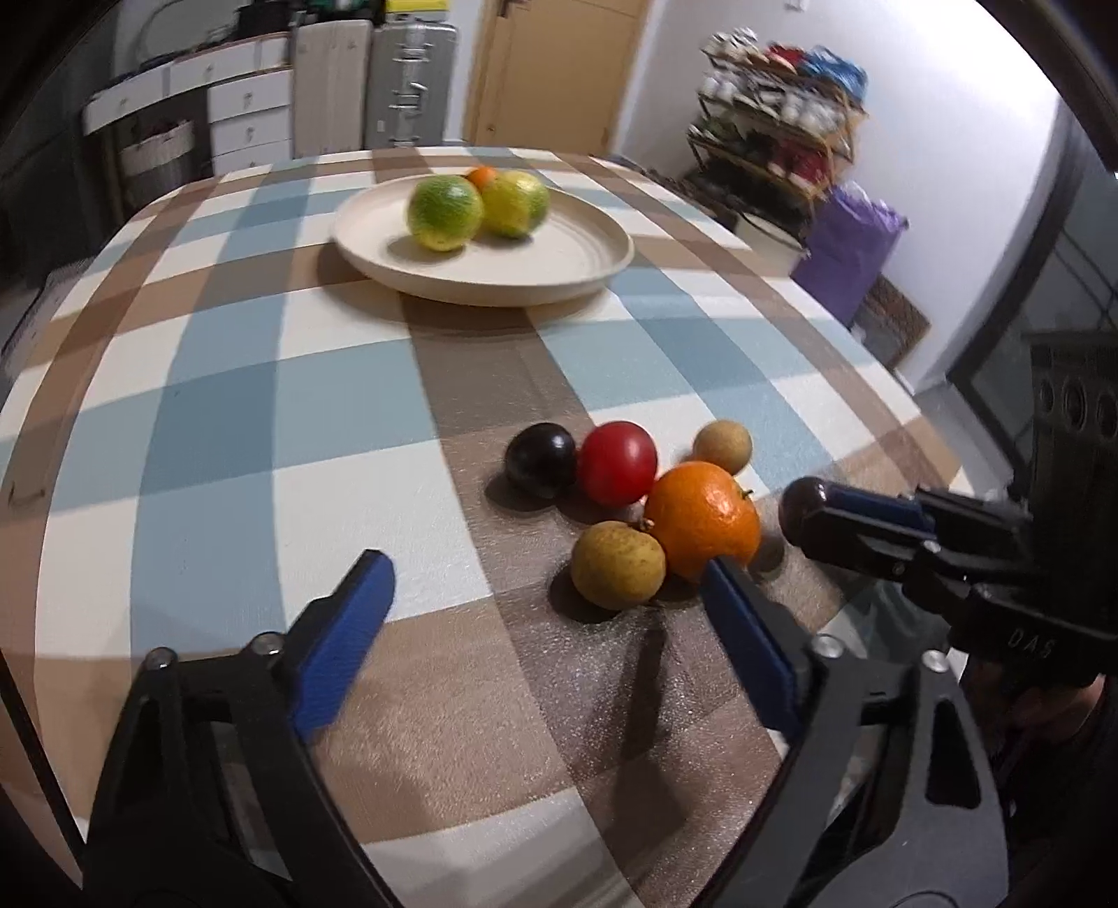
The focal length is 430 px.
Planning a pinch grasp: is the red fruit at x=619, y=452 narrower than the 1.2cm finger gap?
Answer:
no
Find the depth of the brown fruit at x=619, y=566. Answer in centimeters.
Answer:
11.5cm
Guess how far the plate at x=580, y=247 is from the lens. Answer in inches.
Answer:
11.5in
